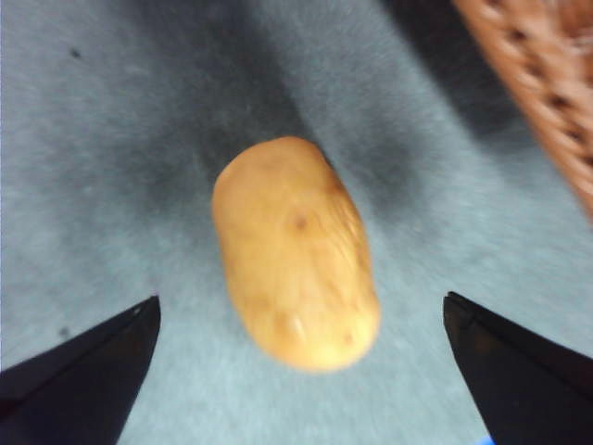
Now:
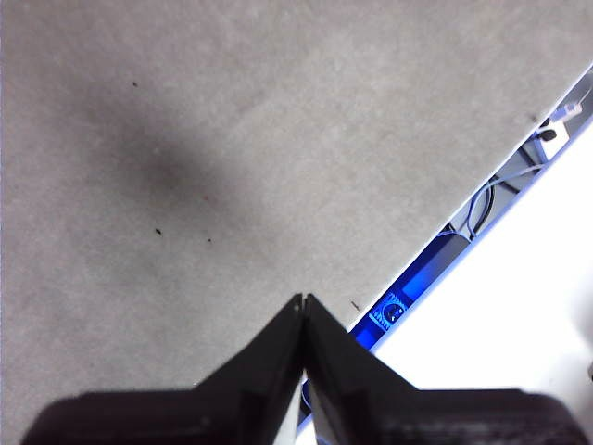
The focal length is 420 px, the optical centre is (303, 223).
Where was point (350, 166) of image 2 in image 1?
[402, 294]
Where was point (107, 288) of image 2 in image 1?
out of view
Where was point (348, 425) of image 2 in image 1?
on the gripper
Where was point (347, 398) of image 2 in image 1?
on the gripper
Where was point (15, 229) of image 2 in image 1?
out of view
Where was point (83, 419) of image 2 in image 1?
on the gripper
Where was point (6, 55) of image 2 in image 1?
out of view
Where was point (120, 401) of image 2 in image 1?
on the gripper
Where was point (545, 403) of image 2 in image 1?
on the gripper
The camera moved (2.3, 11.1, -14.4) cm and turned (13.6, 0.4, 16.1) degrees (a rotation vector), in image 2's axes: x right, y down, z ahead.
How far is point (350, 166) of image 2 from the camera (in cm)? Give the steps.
Match in image 1: (402, 294)
Lens distortion: small
Without the rotation = (402, 294) rotated by (-13.6, -0.4, -16.1) degrees = (436, 368)
Shift in y = 368 - 166 = 202 px
Pixels from centre = 368 - 223 = 145 px
Depth = (focal length * move down - pixels from centre * move ahead) / shift = (420 * 11.1 - 145 * (-14.4)) / 202 = (4662 - (-2088)) / 202 = 6750 / 202 = 33.4 cm
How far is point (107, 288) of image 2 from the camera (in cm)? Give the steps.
Match in image 1: out of view, so can't triangulate
Depth by eye: about 30.4 cm
